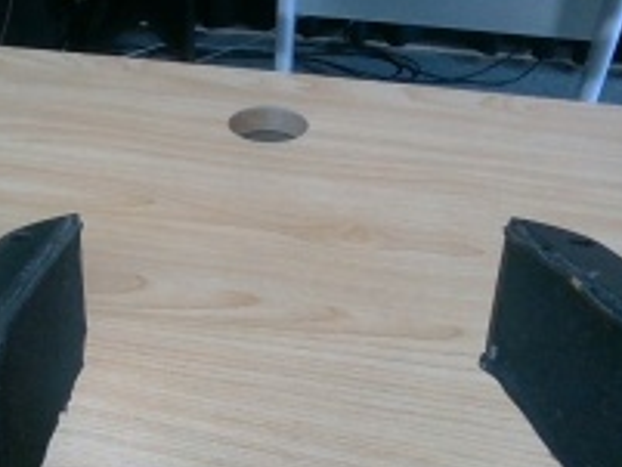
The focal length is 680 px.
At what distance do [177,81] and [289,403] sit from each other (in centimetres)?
29.6

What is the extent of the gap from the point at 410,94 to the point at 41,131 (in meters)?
0.247

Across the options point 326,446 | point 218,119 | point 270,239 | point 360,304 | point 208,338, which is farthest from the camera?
point 218,119

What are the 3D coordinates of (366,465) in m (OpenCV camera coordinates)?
(0.018, 0.077, 0.226)

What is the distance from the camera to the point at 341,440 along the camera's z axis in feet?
0.766

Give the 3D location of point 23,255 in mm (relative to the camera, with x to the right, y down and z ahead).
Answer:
(-38, 3, 84)

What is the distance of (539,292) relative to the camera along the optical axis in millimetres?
94

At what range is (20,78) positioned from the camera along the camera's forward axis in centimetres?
46.2

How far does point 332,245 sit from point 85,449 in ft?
0.497

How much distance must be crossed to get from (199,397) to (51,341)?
0.164m

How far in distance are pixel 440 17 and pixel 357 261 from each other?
4.873 ft

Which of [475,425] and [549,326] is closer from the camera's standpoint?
[549,326]

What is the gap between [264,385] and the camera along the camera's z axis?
0.819ft

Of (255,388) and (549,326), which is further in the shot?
(255,388)

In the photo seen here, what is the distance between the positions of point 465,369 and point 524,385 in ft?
0.570

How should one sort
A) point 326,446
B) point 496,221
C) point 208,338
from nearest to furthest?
point 326,446 < point 208,338 < point 496,221

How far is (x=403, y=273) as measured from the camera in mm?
312

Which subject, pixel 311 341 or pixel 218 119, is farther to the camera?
pixel 218 119

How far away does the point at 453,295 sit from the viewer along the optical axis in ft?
0.990

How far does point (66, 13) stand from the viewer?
176.9 centimetres

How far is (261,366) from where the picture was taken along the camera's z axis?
257 mm

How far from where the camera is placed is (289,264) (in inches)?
12.24

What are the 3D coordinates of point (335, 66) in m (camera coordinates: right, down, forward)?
(0.066, -0.499, 2.040)
